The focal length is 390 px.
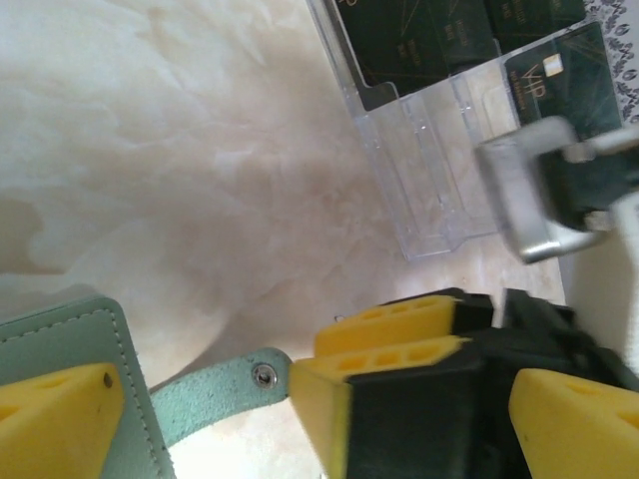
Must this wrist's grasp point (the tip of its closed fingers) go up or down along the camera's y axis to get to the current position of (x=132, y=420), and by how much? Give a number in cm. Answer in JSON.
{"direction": "down", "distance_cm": 2.4}

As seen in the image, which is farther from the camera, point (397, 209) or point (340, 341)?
point (397, 209)

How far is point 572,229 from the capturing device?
4.26 inches

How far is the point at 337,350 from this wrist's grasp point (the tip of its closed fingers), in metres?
0.079

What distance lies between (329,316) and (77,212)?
12.8cm

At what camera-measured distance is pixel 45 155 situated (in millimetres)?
128

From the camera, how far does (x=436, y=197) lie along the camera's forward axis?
12.02 inches

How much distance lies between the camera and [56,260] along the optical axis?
4.97 inches

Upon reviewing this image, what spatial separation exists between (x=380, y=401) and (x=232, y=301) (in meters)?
0.083

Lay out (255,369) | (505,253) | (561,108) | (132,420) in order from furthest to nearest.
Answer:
(505,253) > (561,108) > (255,369) > (132,420)

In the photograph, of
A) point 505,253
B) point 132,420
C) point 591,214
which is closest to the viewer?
point 591,214

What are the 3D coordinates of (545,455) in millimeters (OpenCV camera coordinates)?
(49, 45, 81)

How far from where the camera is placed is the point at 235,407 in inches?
5.98

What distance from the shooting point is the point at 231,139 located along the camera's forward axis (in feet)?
0.589

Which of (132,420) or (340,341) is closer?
(132,420)

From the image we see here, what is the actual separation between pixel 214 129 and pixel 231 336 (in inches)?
3.58

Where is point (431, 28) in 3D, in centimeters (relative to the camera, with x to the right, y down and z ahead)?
(6.8, -12.3, 22.3)

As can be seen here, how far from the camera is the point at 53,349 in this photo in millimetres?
117

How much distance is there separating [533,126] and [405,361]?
78 millimetres

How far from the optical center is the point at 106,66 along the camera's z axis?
0.144m

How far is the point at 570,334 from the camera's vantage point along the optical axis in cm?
11.9

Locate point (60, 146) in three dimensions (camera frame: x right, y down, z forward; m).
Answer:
(-0.085, -0.033, 0.131)

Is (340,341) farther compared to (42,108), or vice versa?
(340,341)

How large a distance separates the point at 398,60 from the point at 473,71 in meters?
0.048

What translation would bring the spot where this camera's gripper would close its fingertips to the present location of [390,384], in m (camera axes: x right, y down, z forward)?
(0.021, 0.005, 0.013)

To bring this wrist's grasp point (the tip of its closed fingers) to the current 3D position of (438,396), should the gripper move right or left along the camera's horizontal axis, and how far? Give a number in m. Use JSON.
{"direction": "right", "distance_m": 0.032}
